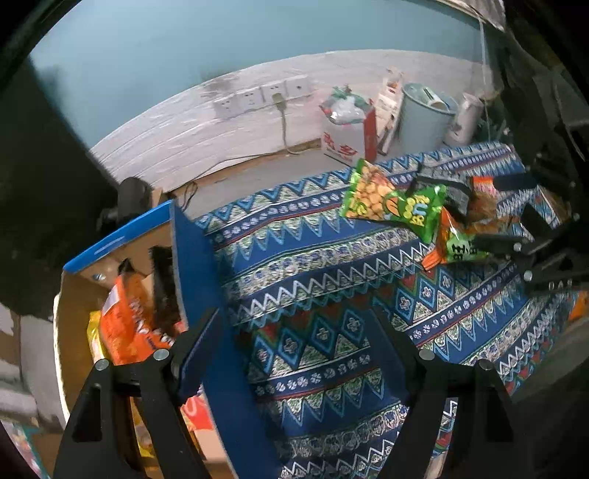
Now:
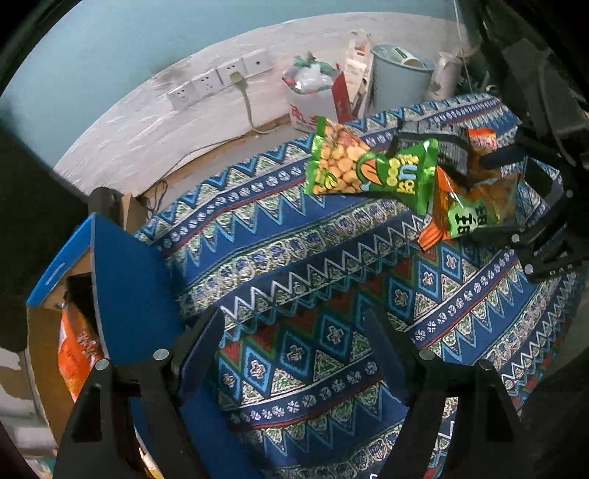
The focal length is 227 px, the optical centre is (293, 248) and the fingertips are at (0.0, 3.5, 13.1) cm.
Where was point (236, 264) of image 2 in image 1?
[283, 262]
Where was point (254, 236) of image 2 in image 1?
[299, 243]
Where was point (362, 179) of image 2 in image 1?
[386, 211]
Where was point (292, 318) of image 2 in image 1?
[323, 307]
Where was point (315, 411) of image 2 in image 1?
[333, 383]
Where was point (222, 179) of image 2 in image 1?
[275, 193]
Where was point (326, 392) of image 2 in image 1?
[343, 368]
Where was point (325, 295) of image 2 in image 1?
[348, 294]
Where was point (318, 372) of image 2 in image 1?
[338, 351]
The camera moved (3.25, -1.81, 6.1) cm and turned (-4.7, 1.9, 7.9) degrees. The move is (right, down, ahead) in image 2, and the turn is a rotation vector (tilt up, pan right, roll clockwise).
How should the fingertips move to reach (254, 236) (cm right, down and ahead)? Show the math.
Same point in image 1: (299, 243)
Lens distortion: small
Without the rotation = (299, 243) rotated by (4.7, -1.9, -7.9) degrees = (289, 224)
Parallax in x = 289 - 254 = 35 px
Pixels from centre = 289 - 293 = -4 px
Depth = (focal length × move right - pixels from centre × move ahead) / parallax = (227 × 3.25 - (-4) × 6.1) / 35 = (737.75 - (-24.4)) / 35 = 762.15 / 35 = 21.8 cm
Right of the camera = (x - centre x) × depth / focal length = (254 - 293) × 21.8 / 227 = -3.7 cm
Down from the camera = (y - centre y) × depth / focal length = (236 - 248) × 21.8 / 227 = -1.2 cm
From the fingertips = (right, down, depth) - fingertips = (-3.7, -1.2, 21.8) - (0.0, 3.5, 13.1) = (-3.7, -4.7, 8.7) cm
Between the fingers? no
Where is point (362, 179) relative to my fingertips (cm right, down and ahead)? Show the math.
Same point in image 1: (386, 211)
Lens distortion: too large to triangulate
Depth by eye ≈ 18.8 cm
Right of the camera ≈ 6.2 cm
Down from the camera ≈ -6.1 cm
From the fingertips = (right, down, depth) - fingertips = (6.2, -6.1, 18.8) - (0.0, 3.5, 13.1) = (6.2, -9.6, 5.7) cm
Between the fingers? no
